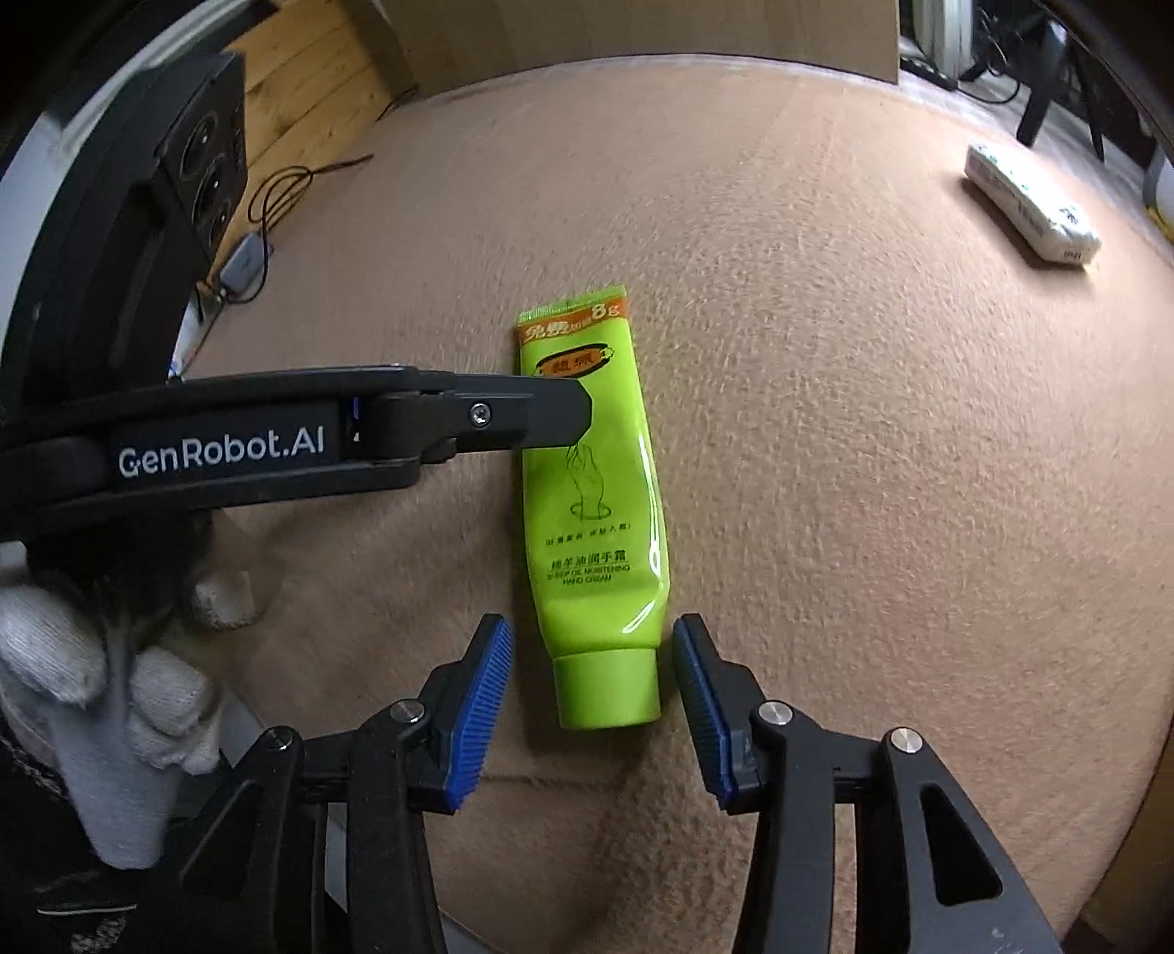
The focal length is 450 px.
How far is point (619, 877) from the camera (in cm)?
10.7
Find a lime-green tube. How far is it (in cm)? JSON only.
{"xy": [596, 551], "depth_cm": 12.2}
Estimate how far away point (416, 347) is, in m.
0.194
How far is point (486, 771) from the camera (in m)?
0.129
